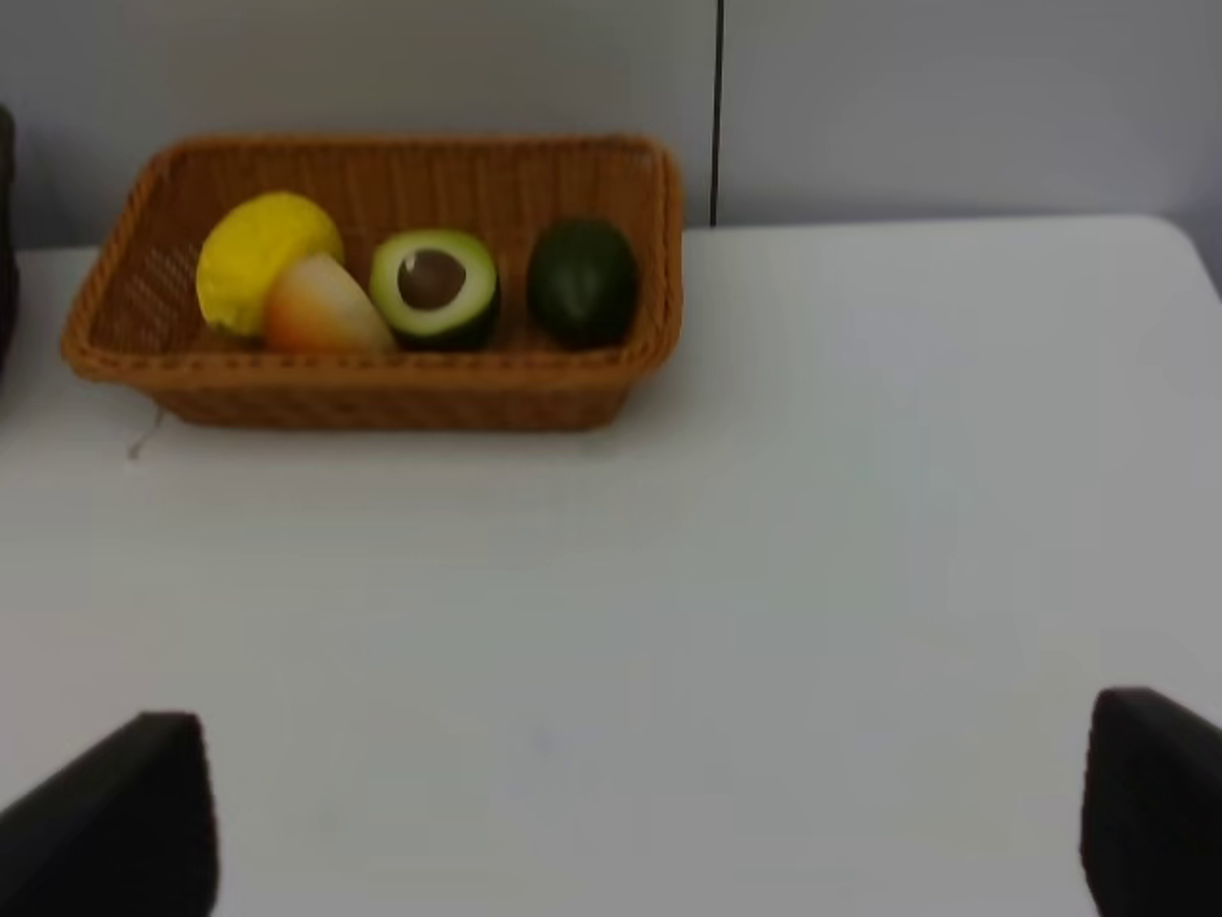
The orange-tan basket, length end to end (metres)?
0.317
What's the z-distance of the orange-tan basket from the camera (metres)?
0.575
